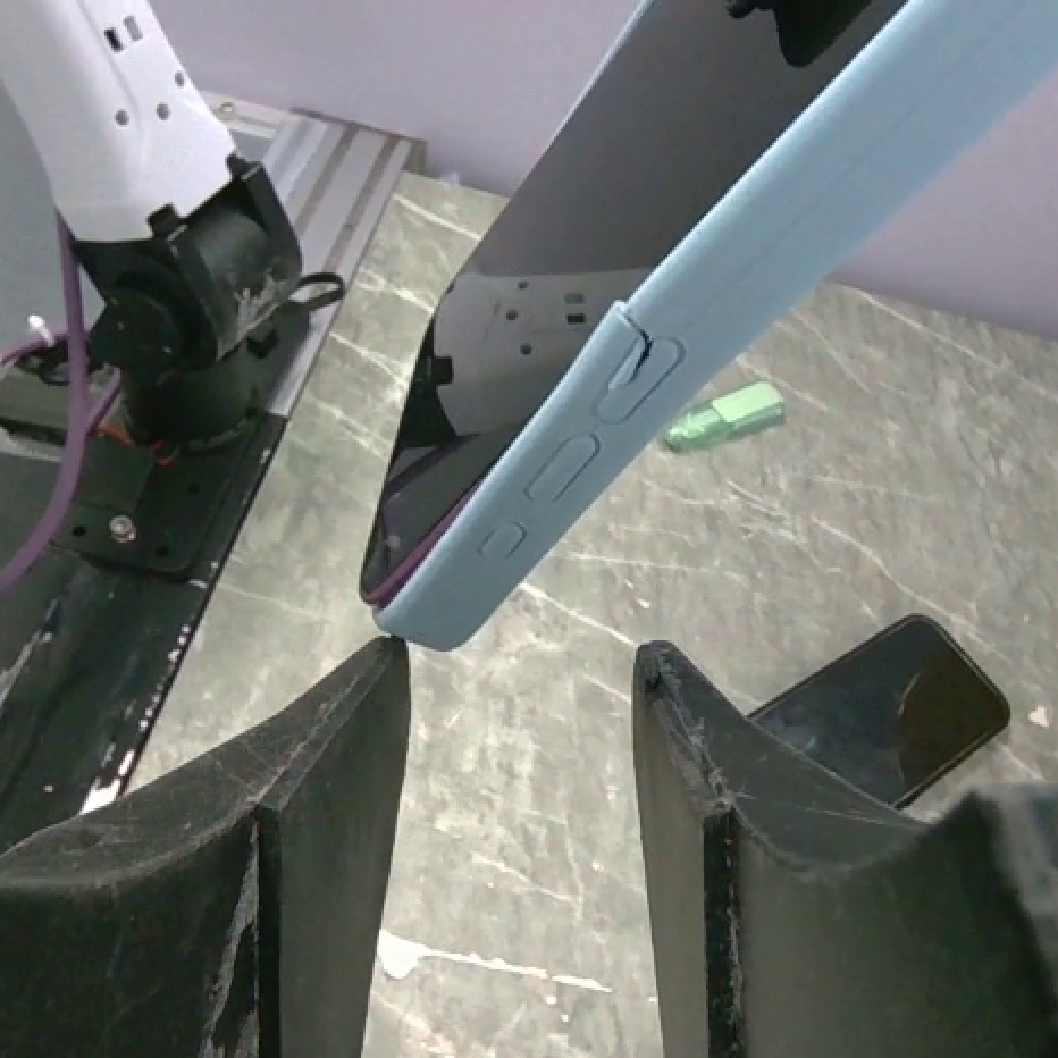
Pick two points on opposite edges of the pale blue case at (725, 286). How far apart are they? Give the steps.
Actual span ≈ 1.1 cm
Edge pixels: (682, 241), (766, 328)
Span in the image = sqrt((766 - 682)^2 + (328 - 241)^2) = 121 px
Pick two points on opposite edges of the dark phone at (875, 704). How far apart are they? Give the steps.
Actual span ≈ 7.5 cm
Edge pixels: (839, 658), (935, 782)
Span in the image = sqrt((935 - 839)^2 + (782 - 658)^2) = 157 px
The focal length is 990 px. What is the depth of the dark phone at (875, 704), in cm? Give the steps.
Depth = focal length * actual span / span in the image = 990 * 7.5 / 157 = 47.3 cm
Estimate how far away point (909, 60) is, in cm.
7.2
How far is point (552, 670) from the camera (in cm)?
49.0
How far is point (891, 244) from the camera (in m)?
0.707
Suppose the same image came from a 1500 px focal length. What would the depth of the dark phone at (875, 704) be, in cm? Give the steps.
Depth = focal length * actual span / span in the image = 1500 * 7.5 / 157 = 71.7 cm
